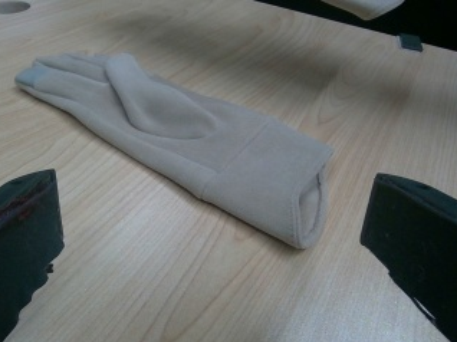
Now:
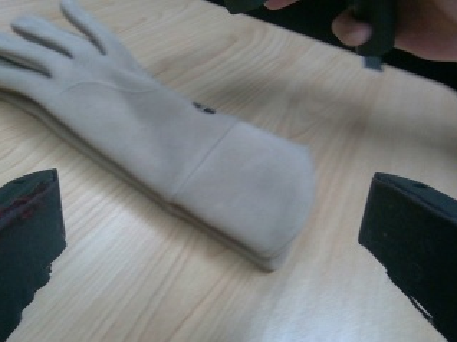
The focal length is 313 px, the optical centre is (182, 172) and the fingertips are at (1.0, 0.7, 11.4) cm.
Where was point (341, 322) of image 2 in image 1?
[374, 305]
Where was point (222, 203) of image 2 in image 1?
[248, 198]
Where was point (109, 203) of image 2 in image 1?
[140, 192]
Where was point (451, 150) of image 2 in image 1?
out of view
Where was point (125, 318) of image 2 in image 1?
[157, 297]
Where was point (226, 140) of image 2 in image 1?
[252, 139]
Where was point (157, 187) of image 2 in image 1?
[186, 185]
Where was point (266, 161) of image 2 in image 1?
[292, 158]
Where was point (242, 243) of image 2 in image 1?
[267, 233]
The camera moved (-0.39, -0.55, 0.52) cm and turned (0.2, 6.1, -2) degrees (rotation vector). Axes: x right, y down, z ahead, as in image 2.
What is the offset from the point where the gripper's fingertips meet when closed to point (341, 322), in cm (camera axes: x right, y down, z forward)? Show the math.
Match in image 1: (374, 305)
Lens distortion: small
Corrected for the turn = (374, 305) rotated by (-0.2, -6.1, 2) degrees = (327, 305)
Disparity in y = 305 − 322 = -17 px
Pixels from centre = 305 − 172 = 133 px
Depth = (focal length × move down − pixels from centre × move ahead) / disparity = (313 × (-0.55) − 133 × 0.52) / (-17) = (-172.15 − 69.16) / (-17) = -241.31 / (-17) = 14.2 cm
Right of the camera = (x − centre x) × depth / focal length = (341 − 182) × 14.2 / 313 = 7.2 cm
Down from the camera = (y − centre y) × depth / focal length = (322 − 172) × 14.2 / 313 = 6.8 cm
From the fingertips = (right, down, depth) − fingertips = (7.2, 6.8, 14.2) − (1.0, 0.7, 11.4) = (6.2, 6.1, 2.8) cm
If I closed now, would that point be between the fingertips? no
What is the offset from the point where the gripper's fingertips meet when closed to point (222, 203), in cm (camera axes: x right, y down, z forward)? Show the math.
Match in image 1: (248, 198)
Lens distortion: small
Corrected for the turn = (248, 198) rotated by (-0.2, -6.1, 2) degrees = (213, 200)
Disparity in x = 213 − 222 = -9 px, too small to triangulate
Estimated depth ≈ 15.5 cm
Right of the camera = (x − centre x) × depth / focal length = (222 − 182) × 15.5 / 313 = 2.0 cm
Down from the camera = (y − centre y) × depth / focal length = (203 − 172) × 15.5 / 313 = 1.5 cm
From the fingertips = (right, down, depth) − fingertips = (2.0, 1.5, 15.5) − (1.0, 0.7, 11.4) = (1.0, 0.8, 4.1) cm
If I closed now, would that point be between the fingertips? no
